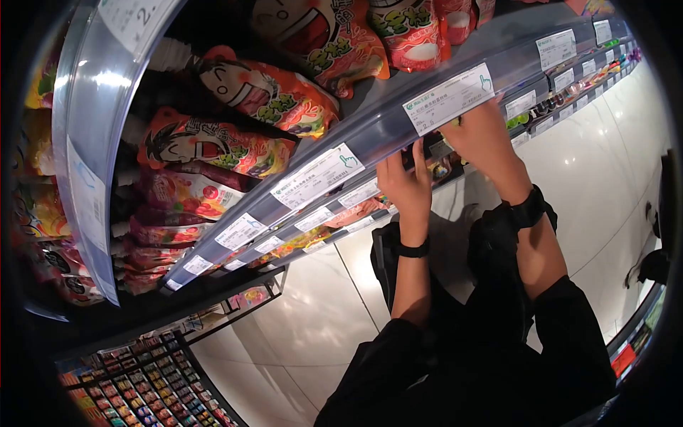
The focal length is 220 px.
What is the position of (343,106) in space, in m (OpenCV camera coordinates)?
(-0.003, -0.094, 0.195)

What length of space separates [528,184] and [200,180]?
37.7 centimetres

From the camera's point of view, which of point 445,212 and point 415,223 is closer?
point 415,223

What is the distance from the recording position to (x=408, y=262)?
0.361 m

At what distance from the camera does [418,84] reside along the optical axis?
16.8cm

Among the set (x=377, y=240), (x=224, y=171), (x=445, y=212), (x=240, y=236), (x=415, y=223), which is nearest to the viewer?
(x=224, y=171)

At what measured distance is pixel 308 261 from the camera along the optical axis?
99.2 centimetres

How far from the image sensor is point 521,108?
316 millimetres

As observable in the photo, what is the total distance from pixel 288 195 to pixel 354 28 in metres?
0.180

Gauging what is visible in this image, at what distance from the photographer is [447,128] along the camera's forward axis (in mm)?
219

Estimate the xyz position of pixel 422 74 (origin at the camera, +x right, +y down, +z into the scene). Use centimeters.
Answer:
(6.8, -11.8, 16.4)

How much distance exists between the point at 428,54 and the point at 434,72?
33 mm

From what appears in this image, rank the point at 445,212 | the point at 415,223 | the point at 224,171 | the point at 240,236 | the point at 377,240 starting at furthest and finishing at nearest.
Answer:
1. the point at 445,212
2. the point at 377,240
3. the point at 415,223
4. the point at 240,236
5. the point at 224,171

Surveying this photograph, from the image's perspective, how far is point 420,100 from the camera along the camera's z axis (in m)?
0.172

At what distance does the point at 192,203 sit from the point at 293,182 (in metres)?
0.120

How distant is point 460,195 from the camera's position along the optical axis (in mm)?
740

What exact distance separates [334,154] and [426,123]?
9.5cm

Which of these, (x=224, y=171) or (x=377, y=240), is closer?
(x=224, y=171)

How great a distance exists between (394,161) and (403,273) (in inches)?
7.99

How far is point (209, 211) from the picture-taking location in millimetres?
219

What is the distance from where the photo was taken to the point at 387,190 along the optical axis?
319mm

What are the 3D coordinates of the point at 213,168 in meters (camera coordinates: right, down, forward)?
(-0.136, -0.037, 0.193)

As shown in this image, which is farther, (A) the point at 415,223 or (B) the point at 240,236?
(A) the point at 415,223
